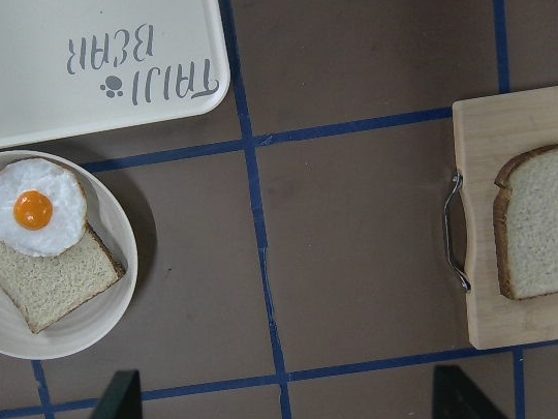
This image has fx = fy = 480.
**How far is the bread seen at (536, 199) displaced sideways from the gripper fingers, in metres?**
0.244 m to the right

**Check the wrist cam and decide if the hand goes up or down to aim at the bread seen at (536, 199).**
Up

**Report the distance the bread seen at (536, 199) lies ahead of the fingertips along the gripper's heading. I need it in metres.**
0.272 m

